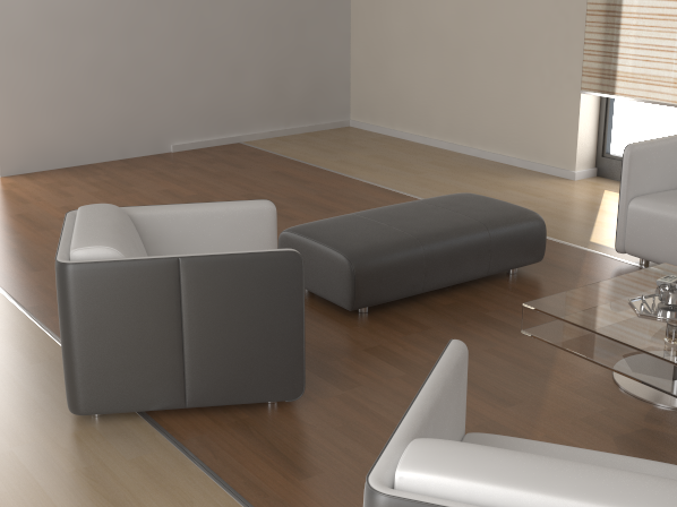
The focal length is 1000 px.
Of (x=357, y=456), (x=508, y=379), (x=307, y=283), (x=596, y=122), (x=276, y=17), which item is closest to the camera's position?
(x=357, y=456)

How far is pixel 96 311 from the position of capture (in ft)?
11.9

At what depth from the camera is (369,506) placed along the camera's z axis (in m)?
2.14

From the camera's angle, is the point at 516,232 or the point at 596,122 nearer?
the point at 516,232

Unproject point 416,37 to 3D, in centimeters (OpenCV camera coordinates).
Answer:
(65, -183, 856)

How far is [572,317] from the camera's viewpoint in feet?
13.3

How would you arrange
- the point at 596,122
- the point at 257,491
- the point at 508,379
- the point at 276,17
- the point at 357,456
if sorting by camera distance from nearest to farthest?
1. the point at 257,491
2. the point at 357,456
3. the point at 508,379
4. the point at 596,122
5. the point at 276,17

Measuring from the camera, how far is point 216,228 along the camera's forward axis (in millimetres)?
4337

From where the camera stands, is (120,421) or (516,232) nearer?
(120,421)

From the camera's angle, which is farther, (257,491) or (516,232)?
(516,232)

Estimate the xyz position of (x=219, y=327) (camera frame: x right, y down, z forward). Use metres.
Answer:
(-0.45, 0.28, 3.73)

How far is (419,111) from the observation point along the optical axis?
8.70 m

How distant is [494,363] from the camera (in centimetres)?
436

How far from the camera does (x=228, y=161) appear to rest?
319 inches

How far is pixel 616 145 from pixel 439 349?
3523 millimetres

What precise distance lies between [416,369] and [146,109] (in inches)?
185

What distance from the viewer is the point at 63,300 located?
3.59 metres

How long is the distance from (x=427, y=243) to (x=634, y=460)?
2.24 m

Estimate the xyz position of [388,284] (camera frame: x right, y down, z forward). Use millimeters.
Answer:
(237, 148, 4824)

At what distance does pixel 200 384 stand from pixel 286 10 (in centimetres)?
567

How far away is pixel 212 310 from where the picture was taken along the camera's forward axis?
3700mm

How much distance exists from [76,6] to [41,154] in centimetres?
119

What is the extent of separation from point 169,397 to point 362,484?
84 cm
